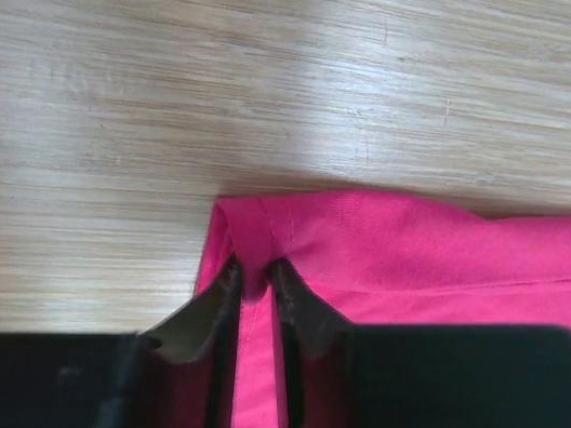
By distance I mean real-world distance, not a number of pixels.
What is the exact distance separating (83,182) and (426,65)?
110mm

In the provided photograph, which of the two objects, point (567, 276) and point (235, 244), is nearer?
point (235, 244)

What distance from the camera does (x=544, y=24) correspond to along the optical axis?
12.7cm

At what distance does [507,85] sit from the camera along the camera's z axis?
0.450ft

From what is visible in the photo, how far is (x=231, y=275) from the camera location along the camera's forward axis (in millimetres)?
123

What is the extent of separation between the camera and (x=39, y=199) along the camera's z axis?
0.425ft

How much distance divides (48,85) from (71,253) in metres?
0.060

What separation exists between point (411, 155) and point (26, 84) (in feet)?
0.390

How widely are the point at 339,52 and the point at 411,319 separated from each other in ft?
0.420

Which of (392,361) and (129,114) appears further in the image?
(129,114)

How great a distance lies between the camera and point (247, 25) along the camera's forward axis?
11.2cm

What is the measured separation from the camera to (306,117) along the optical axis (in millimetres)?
130

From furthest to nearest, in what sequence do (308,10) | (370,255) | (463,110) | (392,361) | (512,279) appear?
(512,279) → (370,255) → (463,110) → (308,10) → (392,361)

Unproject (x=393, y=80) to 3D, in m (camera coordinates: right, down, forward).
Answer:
(0.032, -0.040, 0.129)

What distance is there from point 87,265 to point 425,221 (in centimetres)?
12.4

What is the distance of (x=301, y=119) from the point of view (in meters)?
0.131

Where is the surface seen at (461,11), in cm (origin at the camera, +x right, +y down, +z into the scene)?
(4.9, -5.7, 12.0)

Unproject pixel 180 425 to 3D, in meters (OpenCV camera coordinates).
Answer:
(-0.014, 0.028, 0.055)

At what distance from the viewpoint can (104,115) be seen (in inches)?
4.65

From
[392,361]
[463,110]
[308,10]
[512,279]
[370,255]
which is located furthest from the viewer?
[512,279]

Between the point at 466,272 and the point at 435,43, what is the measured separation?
0.321ft

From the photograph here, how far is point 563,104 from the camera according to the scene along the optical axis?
0.145m

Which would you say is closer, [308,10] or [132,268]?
[308,10]
